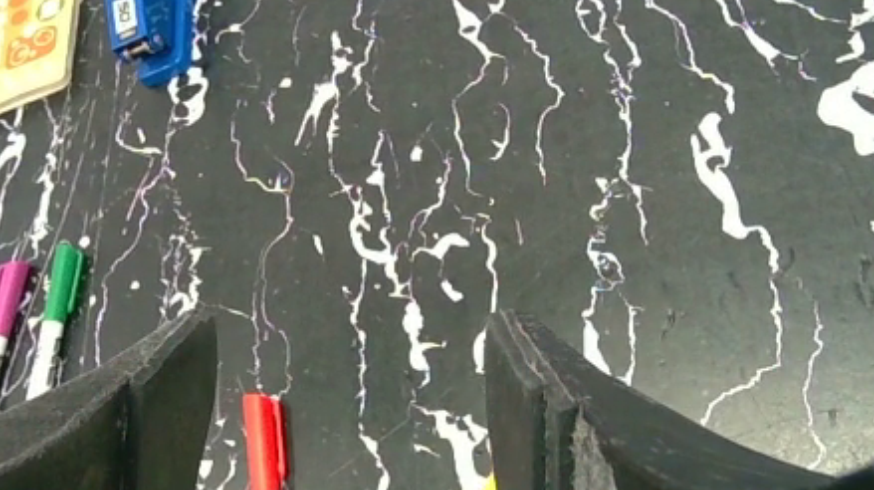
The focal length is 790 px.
If a robot used the red cap near (263, 413)'s position as its estimate of where the yellow notebook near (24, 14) is, which way would that estimate be off in the image, right or left? right
Which of the yellow notebook or the red cap near (263, 413) does not have the other one to its left, from the camera's view? the yellow notebook
Which wording, closer to or farther from, turns 'the red cap near (263, 413) is ___ the lens than the yellow notebook' into a correct statement? closer to
With fake shallow focus locked on the nearest part of the scene, which of the yellow notebook or the red cap near (263, 413) would look softer? the yellow notebook
Which of the red cap near (263, 413) or the yellow notebook sits with a smaller gap to the image's lower border? the red cap
